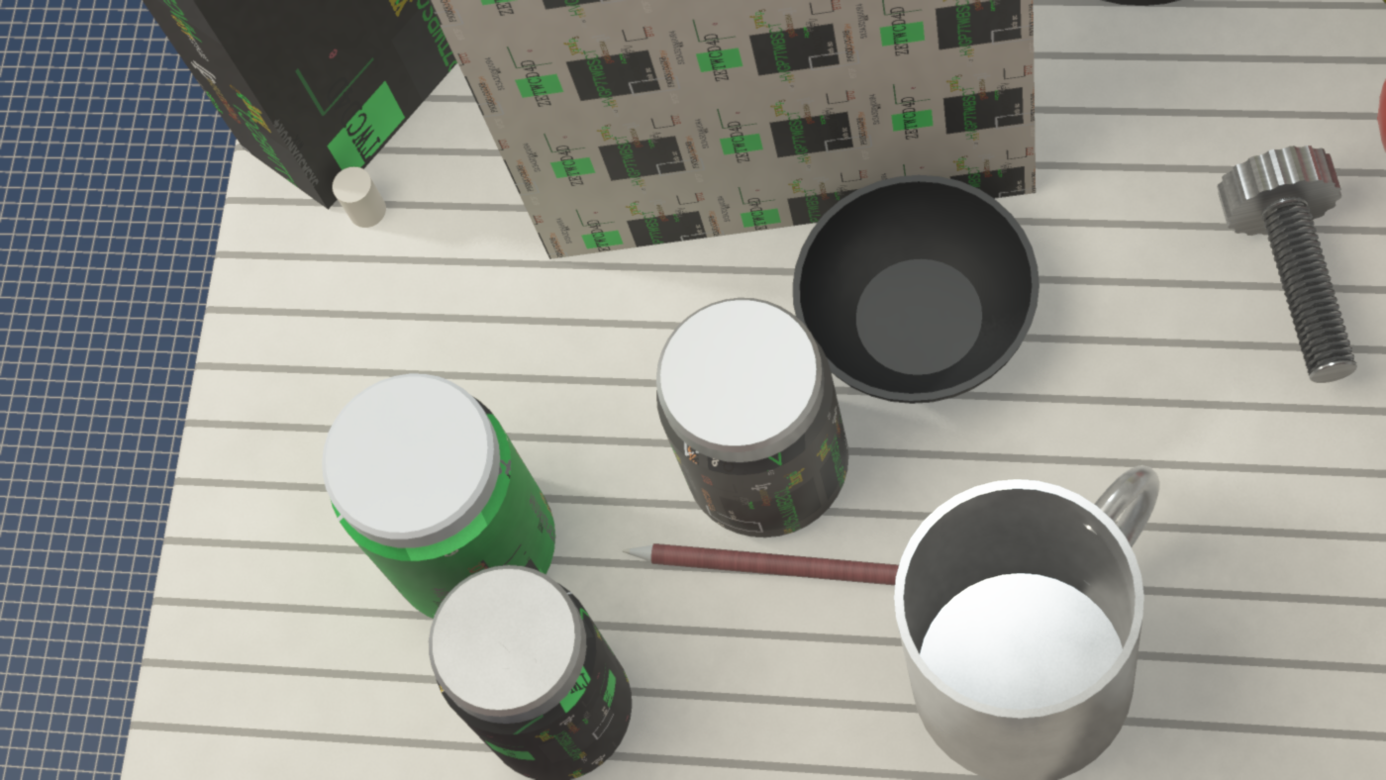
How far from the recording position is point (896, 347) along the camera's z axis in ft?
3.318

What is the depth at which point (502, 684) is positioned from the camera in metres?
0.871

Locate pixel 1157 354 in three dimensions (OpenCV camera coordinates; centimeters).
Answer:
(19.4, -1.5, 99.8)

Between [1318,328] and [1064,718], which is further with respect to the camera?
[1318,328]

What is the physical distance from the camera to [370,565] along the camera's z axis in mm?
1013

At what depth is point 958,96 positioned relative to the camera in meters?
0.946

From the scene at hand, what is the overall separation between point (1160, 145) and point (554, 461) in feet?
0.966

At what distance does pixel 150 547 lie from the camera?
6.454 feet

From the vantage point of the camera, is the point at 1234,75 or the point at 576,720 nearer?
the point at 576,720

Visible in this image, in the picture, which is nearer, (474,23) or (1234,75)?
(474,23)

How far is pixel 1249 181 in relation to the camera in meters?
0.976

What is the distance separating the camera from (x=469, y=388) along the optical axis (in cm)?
103.6

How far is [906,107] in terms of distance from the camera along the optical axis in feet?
3.120

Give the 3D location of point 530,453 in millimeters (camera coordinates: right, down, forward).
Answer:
(-69, 27, 1021)

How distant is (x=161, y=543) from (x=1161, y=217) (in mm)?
1158

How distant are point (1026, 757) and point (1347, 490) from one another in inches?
7.23

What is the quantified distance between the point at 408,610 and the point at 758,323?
0.677ft
